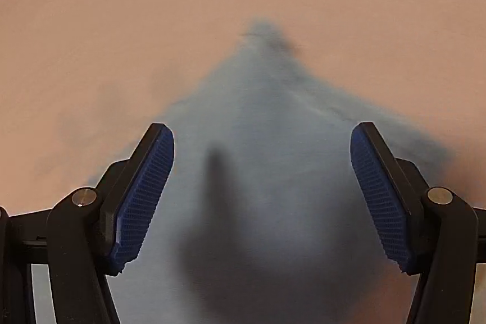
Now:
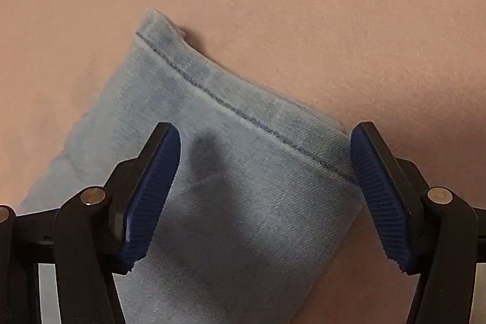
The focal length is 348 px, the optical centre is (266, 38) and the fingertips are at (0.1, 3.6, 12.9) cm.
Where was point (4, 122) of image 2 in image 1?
[57, 102]
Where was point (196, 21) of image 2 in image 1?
[289, 32]
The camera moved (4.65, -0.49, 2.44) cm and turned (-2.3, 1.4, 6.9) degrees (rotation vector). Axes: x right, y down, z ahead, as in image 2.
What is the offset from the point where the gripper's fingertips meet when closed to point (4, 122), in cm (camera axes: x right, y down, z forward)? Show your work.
Same point in image 1: (57, 102)
Lens distortion: too large to triangulate
Estimated depth ~ 23.0 cm
Right of the camera ~ -22.5 cm
Down from the camera ~ 7.2 cm
Offset = (right, down, depth) - fingertips = (-22.5, 7.2, 23.0) - (0.1, 3.6, 12.9) = (-22.6, 3.6, 10.1) cm
Between the fingers? no
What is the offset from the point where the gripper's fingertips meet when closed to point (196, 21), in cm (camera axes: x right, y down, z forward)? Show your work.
Same point in image 1: (289, 32)
Lens distortion: small
Without the rotation = (289, 32) rotated by (2.3, -1.4, -6.9) degrees = (279, 16)
Disparity in x = 279 - 196 = 83 px
Pixels from centre = 279 - 266 = 13 px
Depth = (focal length * move right - pixels from centre * move ahead) / disparity = (348 * 4.65 - 13 * 2.44) / 83 = (1618.2 - 31.72) / 83 = 1586.48 / 83 = 19.1 cm
Right of the camera = (x - centre x) * depth / focal length = (196 - 266) * 19.1 / 348 = -3.8 cm
Down from the camera = (y - centre y) * depth / focal length = (21 - 38) * 19.1 / 348 = -0.9 cm
Offset = (right, down, depth) - fingertips = (-3.8, -0.9, 19.1) - (0.1, 3.6, 12.9) = (-3.9, -4.5, 6.2) cm
Between the fingers? no
